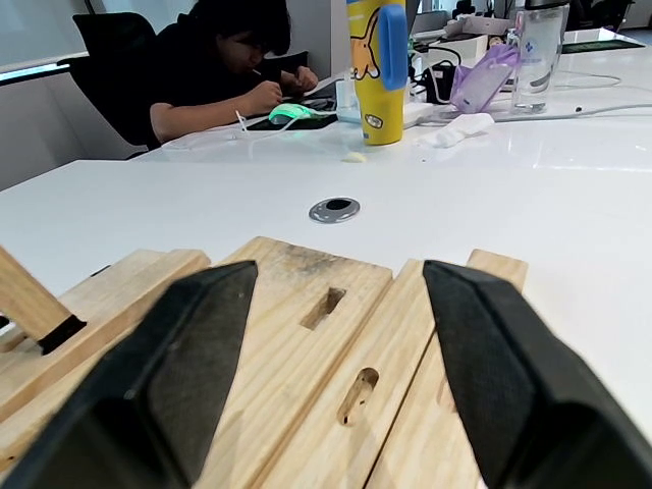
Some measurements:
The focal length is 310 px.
Depth estimate for the spot at pixel (x=343, y=434), please. [cm] Format: JSON Answer: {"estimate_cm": 13.4}
Guess how far the spot at pixel (x=419, y=322) is from the lens. [cm] Format: JSON Answer: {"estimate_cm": 17.8}
The spot at pixel (x=586, y=335) and the spot at pixel (x=116, y=213): which one is nearer to the camera? Format: JSON Answer: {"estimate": "spot at pixel (x=586, y=335)"}
Camera-to-spot at pixel (x=320, y=472) range? [cm] Format: JSON Answer: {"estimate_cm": 12.3}
From the camera's viewpoint, is the spot at pixel (x=413, y=275) closer in than the spot at pixel (x=334, y=384)? Format: JSON Answer: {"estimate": false}
Tell me the distance between the spot at pixel (x=116, y=213) and the spot at pixel (x=413, y=275). [cm] Format: JSON Answer: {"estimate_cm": 43.7}
